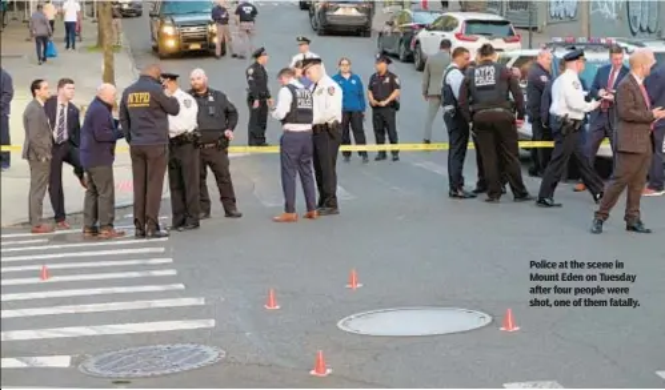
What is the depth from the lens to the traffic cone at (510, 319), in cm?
705.9
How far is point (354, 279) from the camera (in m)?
8.461
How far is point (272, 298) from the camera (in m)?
7.812
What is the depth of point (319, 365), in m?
6.117
